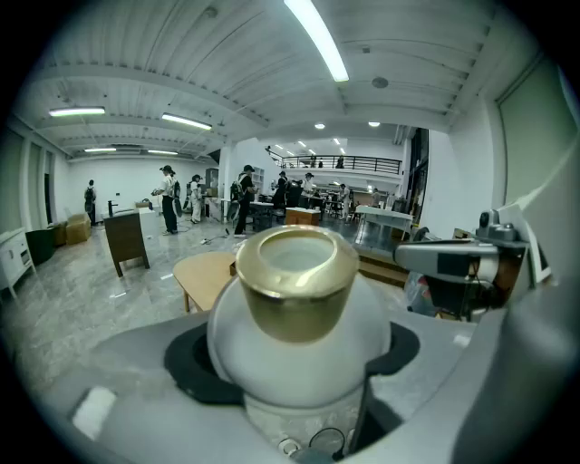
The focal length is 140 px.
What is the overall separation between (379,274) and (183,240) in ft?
11.61

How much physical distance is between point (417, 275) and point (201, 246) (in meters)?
3.20

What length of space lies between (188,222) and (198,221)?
1.154 ft

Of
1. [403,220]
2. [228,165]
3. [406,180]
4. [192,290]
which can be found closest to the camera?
[192,290]

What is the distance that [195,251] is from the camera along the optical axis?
2.00 m

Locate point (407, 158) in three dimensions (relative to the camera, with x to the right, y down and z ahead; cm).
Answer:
(499.5, -336.4, 448.7)

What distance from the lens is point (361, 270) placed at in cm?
187.3

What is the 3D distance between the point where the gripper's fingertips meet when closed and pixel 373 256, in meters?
2.45

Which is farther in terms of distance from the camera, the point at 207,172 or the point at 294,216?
the point at 207,172

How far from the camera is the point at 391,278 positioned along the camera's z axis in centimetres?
164.9

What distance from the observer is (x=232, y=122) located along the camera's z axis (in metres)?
2.74

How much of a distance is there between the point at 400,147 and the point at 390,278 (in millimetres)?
7325

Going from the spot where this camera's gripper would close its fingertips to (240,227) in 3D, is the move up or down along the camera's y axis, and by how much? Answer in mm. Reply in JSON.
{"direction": "up", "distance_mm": 211}

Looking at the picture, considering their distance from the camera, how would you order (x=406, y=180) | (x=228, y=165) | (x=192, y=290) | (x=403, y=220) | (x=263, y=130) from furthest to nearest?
(x=406, y=180) > (x=228, y=165) > (x=263, y=130) > (x=403, y=220) > (x=192, y=290)

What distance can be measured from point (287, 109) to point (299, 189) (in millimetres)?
1917

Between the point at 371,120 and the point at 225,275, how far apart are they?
304.7cm

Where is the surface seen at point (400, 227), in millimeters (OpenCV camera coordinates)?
(2321, -170, 2532)

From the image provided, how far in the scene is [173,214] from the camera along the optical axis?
102.90 inches

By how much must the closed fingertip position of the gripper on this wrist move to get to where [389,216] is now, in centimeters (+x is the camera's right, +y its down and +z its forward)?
(198.1, -44.1, 237.6)

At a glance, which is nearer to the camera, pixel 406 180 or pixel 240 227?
pixel 240 227

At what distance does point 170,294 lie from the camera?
1.03m

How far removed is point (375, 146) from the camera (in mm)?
5725

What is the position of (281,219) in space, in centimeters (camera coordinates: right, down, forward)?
(-32.5, -41.8, 377.1)

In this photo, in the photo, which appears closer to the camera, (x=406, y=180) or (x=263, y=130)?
(x=263, y=130)

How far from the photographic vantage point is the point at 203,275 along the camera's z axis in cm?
78.9

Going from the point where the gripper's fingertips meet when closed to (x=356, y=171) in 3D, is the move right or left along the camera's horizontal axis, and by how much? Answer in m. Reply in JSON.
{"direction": "right", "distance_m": 3.208}

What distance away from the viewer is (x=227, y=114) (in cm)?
234.0
